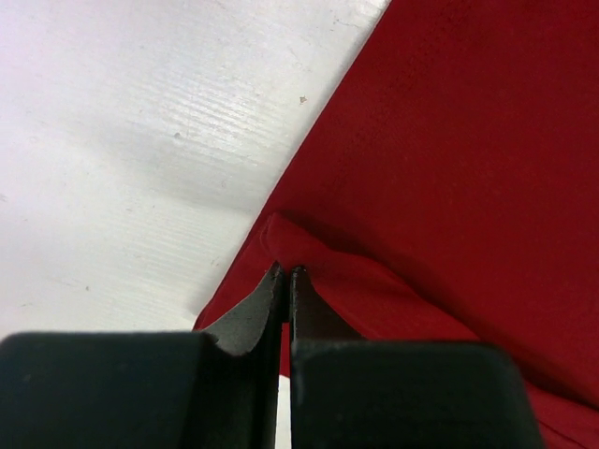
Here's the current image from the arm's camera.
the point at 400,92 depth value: 13.6 cm
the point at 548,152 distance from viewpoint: 14.2 cm
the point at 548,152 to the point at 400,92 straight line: 6.4 cm
